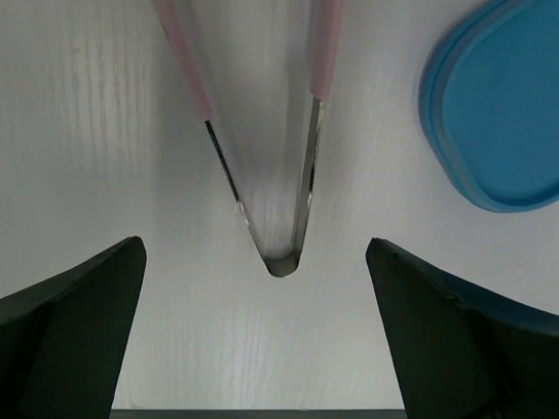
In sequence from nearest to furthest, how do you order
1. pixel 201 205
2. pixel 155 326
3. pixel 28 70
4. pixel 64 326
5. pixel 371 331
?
1. pixel 64 326
2. pixel 28 70
3. pixel 201 205
4. pixel 155 326
5. pixel 371 331

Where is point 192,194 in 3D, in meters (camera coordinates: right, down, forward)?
(-0.040, -0.007, 0.183)

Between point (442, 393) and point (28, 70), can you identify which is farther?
point (28, 70)

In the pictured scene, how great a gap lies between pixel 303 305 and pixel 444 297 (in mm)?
132

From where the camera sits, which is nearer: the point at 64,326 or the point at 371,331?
the point at 64,326

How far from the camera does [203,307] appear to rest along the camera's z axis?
21.1cm

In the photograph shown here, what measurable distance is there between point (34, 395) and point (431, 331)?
89 mm

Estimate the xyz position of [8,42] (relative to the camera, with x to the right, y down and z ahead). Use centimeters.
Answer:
(-10.4, -6.4, 14.7)

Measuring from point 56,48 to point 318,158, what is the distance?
11.7cm

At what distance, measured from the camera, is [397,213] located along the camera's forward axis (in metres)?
0.203

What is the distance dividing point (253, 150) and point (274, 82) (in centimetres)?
3.1

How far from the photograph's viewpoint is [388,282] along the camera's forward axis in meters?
0.132

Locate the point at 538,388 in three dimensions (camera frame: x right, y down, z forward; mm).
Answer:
(40, 27, 63)

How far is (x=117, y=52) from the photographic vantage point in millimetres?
154

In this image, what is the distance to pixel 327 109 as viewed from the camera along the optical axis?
0.577ft

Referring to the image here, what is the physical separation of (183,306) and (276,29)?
5.58 inches

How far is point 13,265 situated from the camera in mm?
185

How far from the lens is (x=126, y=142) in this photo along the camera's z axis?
0.555ft

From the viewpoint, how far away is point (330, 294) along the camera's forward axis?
0.219 meters

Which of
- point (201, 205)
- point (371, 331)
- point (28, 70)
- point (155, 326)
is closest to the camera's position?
point (28, 70)

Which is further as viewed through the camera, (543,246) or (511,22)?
(543,246)

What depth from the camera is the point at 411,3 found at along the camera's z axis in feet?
0.533

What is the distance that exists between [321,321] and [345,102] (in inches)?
4.76
